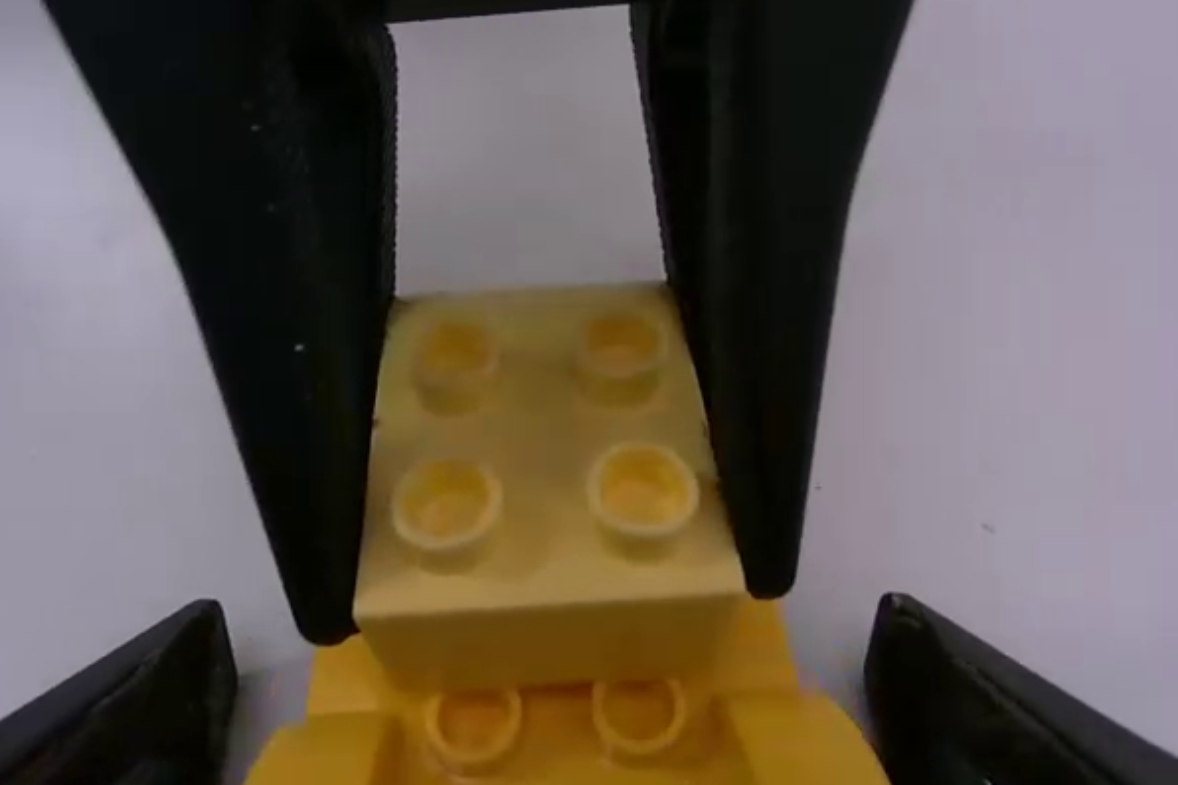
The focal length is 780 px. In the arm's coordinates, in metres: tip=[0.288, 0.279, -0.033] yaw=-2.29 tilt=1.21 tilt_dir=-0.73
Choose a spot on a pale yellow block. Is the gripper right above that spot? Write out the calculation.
Pale yellow block: at (552, 606)
Spot straight below the gripper: (553, 641)
Gap right in the picture: about 0.000 m
Gap up in the picture: about -0.009 m (as if seen from straight overhead; perspective puts the point's pixel above the landing spot)
Picture right, in the arm's axes = (cos(yaw), sin(yaw)) = (cos(-2.29), sin(-2.29)) = (-0.659, -0.752)
Picture up, in the arm's axes = (-sin(yaw), cos(yaw)) = (0.752, -0.659)
Move = gap right * picture right + gap up * picture up = 0.000 * (-0.659, -0.752) + (-0.009) * (0.752, -0.659) = (-0.007, 0.006) m
Goal = tip + move = (0.288, 0.279) + (-0.007, 0.006) = (0.281, 0.285) m
Length of the move = sqrt((-0.007)^2 + 0.006^2) = 0.009 m
Lined up (within 0.02 m)? 0.009 < 0.02, so yes
